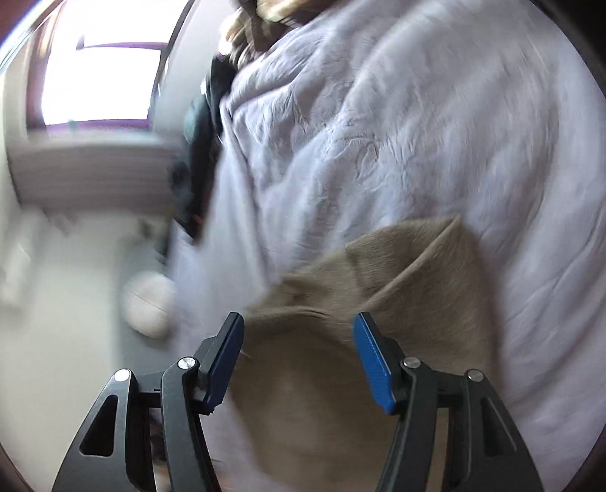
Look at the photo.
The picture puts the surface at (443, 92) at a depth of 95 mm.
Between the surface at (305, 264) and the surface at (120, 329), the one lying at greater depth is the surface at (120, 329).
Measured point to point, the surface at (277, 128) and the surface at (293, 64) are 115 mm apart.
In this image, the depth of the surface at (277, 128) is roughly 261 mm.
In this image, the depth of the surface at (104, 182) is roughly 1275 mm.
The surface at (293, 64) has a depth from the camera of 247 mm.
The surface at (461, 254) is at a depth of 106 mm.
